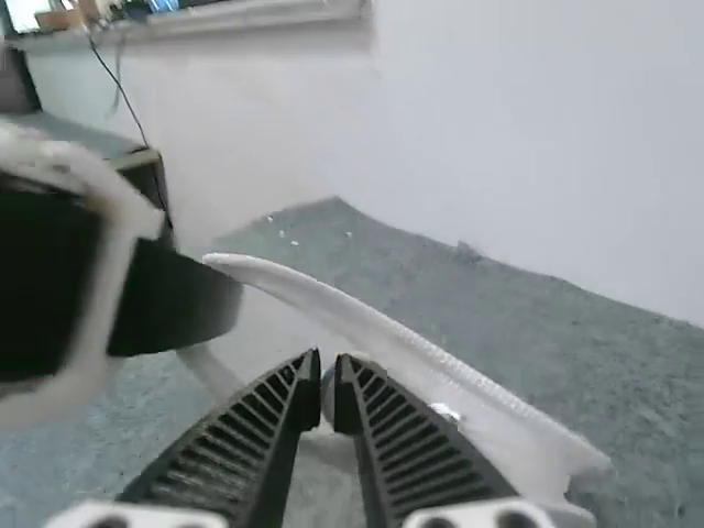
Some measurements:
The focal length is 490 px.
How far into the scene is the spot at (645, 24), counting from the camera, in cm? The depth is 35 cm.
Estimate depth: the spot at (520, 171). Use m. 0.47 m.
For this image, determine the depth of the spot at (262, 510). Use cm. Somewhere near 8 cm.
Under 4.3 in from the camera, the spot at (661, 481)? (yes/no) No.
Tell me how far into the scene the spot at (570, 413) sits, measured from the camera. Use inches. About 12 in from the camera.
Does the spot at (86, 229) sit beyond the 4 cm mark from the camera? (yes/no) Yes.
